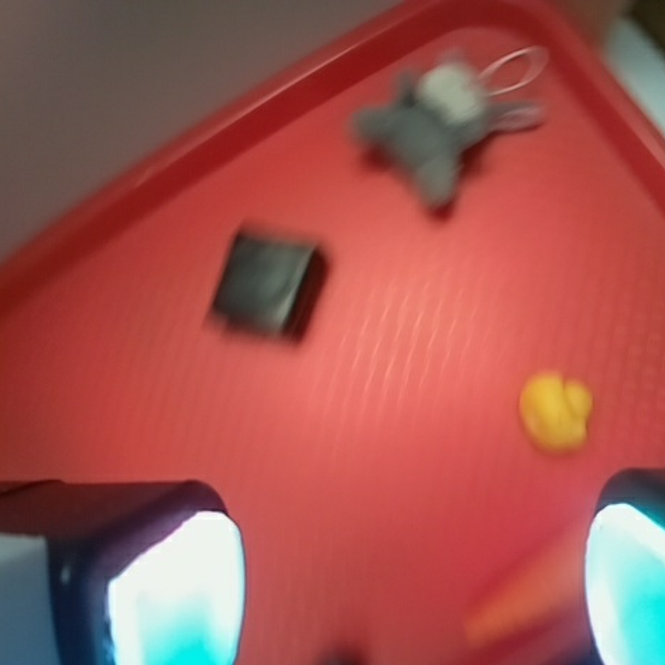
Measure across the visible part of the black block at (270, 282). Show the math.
True size ≈ 4.3 cm
Edge pixels: (255, 329), (285, 240)
Size in pixels = √((285 - 255)² + (329 - 240)²) = 94 px
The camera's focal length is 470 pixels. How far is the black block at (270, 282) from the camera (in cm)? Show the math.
Depth = focal length × true size / size in pixels = 470 × 4.3 / 94 = 21.5 cm
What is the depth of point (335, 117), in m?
0.25
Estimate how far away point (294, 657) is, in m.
0.21
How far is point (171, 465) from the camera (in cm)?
22.7
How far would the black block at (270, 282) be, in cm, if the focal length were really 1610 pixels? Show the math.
Depth = focal length × true size / size in pixels = 1610 × 4.3 / 94 = 73.6 cm
